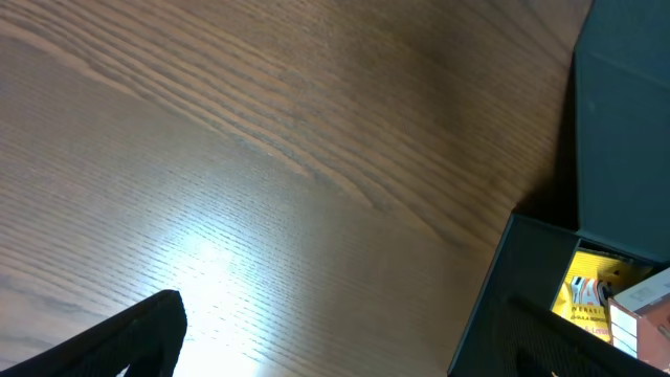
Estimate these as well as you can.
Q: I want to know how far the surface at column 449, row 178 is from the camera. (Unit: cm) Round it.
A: 32 centimetres
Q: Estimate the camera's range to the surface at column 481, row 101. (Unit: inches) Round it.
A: 12 inches
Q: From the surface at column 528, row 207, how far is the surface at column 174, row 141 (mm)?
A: 332 millimetres
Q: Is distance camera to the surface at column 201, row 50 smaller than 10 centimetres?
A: No
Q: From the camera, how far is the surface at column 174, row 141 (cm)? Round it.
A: 29 centimetres
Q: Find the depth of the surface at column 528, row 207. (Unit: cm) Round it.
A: 33 centimetres
